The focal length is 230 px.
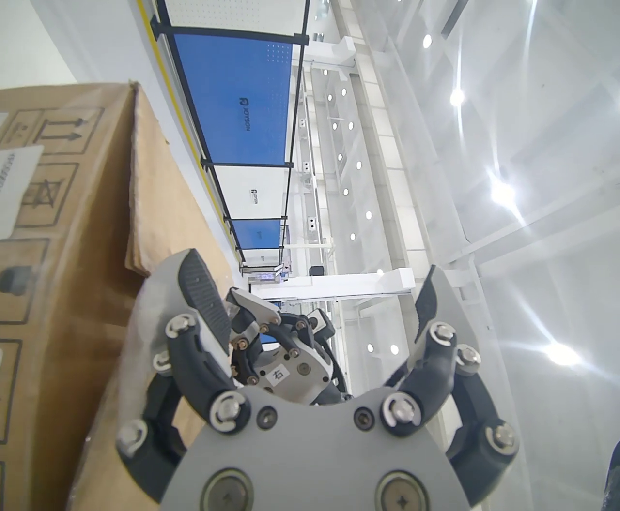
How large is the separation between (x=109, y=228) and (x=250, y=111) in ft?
8.84

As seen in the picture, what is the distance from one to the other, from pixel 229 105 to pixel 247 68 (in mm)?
407

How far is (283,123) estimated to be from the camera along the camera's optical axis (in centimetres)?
247.7

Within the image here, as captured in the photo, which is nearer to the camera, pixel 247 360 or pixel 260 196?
pixel 247 360

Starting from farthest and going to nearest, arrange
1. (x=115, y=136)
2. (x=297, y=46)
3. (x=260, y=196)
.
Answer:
1. (x=260, y=196)
2. (x=297, y=46)
3. (x=115, y=136)

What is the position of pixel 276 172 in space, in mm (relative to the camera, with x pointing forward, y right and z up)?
(3181, -550, 1143)

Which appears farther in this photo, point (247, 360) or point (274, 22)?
point (274, 22)

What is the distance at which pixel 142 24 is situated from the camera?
1.40 meters

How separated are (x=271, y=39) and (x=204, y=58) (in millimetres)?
576

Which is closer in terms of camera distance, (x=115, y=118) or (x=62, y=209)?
(x=62, y=209)

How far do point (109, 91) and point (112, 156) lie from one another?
0.143 ft

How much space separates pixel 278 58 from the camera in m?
1.88

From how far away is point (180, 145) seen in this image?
2208 mm

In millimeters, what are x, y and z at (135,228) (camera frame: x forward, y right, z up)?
(110, -89, 13)

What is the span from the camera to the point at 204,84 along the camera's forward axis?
78.93 inches

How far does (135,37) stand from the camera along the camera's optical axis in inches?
53.23

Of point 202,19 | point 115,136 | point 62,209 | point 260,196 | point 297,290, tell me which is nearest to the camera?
point 62,209

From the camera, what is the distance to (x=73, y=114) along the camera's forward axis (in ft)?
0.35

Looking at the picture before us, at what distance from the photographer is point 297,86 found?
2.15 meters

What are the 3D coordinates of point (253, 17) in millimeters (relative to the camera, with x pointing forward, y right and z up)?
(1588, -470, 1748)

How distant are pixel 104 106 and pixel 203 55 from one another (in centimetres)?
241.9

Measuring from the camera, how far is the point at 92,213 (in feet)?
0.32

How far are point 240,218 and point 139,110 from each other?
430.9 centimetres
